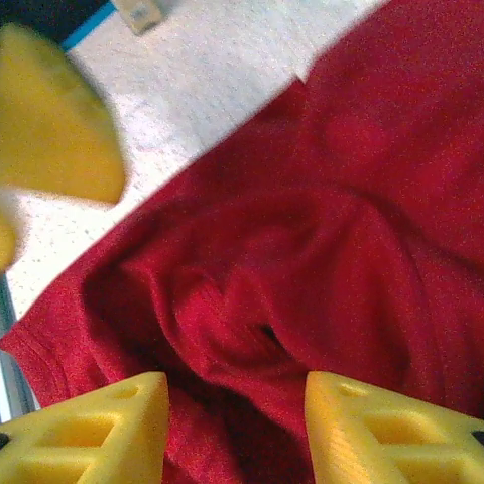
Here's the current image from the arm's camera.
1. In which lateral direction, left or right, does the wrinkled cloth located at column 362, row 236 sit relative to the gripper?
right
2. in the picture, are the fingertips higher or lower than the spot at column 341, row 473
higher
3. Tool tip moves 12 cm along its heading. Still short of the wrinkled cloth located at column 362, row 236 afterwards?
no
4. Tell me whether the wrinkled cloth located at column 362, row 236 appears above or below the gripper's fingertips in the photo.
above
